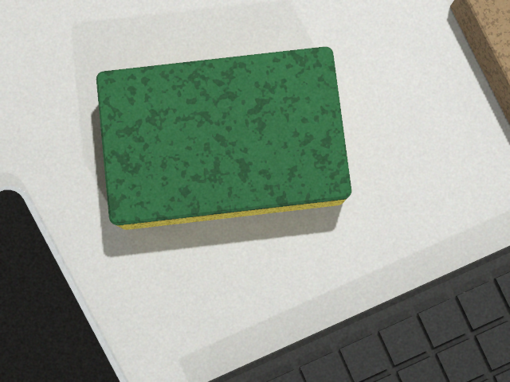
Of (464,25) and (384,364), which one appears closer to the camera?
(384,364)

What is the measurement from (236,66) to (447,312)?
143 mm

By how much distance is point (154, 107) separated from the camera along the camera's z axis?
34.6cm

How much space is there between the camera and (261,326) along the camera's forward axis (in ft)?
1.19

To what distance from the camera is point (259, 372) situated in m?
0.35

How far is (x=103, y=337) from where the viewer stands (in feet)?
1.18

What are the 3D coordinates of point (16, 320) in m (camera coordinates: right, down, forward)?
(-0.107, 0.058, 0.354)

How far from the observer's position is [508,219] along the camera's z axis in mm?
370

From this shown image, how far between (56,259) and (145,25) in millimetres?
119

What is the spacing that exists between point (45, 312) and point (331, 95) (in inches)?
6.30

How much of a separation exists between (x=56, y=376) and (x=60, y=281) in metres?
0.04

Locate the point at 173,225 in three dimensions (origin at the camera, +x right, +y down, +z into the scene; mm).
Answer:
(-38, 16, 369)

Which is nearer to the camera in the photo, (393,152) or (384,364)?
(384,364)

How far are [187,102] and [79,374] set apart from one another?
130 millimetres

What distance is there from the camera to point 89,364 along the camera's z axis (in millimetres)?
352

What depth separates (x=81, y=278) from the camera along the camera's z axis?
36.5 centimetres

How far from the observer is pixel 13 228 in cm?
36.0

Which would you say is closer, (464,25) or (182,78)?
(182,78)

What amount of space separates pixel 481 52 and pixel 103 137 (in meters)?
0.18

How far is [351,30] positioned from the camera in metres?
0.38

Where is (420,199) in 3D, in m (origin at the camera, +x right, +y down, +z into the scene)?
(0.078, 0.004, 0.371)
